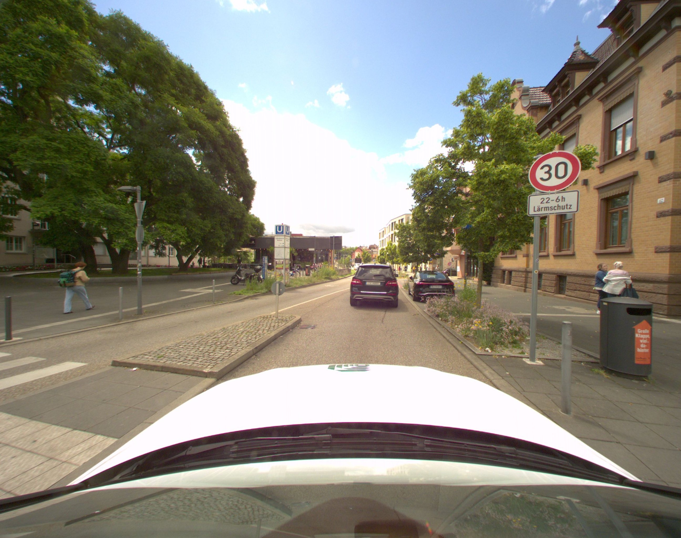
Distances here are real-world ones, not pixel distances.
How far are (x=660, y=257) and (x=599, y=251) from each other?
2258 mm

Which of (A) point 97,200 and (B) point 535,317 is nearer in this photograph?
(B) point 535,317

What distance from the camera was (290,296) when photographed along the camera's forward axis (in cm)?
1301

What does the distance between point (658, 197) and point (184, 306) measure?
53.6ft

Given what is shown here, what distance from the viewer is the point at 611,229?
10.0 metres

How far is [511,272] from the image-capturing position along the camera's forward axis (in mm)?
17814

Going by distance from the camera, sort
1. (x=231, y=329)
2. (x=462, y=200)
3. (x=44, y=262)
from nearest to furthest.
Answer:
(x=231, y=329)
(x=462, y=200)
(x=44, y=262)

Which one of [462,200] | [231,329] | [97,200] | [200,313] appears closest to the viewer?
[231,329]

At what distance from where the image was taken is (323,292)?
15.0 m

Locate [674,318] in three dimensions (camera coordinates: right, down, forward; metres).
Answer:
(9.34, 1.44, 7.23)

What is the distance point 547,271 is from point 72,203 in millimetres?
23493

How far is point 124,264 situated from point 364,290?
21.2 metres

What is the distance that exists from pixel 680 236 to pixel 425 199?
796 centimetres

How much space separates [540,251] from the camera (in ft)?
48.1

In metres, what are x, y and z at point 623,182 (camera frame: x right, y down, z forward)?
(9.99, -3.02, 9.14)

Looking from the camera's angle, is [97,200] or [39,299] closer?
[39,299]

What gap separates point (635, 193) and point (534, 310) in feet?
17.0

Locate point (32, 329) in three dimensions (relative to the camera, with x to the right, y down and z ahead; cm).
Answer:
(-750, 147, 611)

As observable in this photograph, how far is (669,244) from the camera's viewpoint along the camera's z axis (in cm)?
764

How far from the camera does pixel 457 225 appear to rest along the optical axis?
20.5 ft

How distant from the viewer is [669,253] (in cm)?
765

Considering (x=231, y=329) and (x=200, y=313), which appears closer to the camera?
(x=231, y=329)

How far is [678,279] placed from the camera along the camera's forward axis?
297 inches
